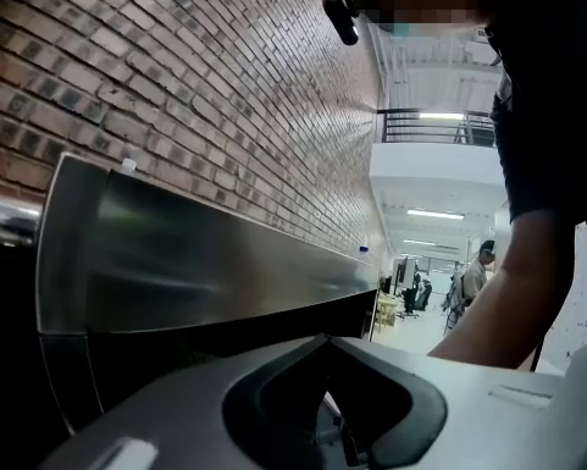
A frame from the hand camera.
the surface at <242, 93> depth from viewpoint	64.5 centimeters.
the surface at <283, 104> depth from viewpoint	85.5 centimeters.
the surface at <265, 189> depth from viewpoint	83.8 centimeters.
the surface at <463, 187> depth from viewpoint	193.3 centimeters.
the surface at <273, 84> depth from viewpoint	77.4 centimeters.
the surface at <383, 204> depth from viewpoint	350.0 centimeters.
